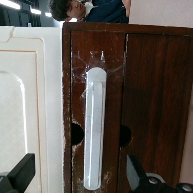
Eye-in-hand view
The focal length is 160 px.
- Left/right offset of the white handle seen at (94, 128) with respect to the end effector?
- 0.017 m to the right.
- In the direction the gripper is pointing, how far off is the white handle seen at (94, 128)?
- 0.058 m.
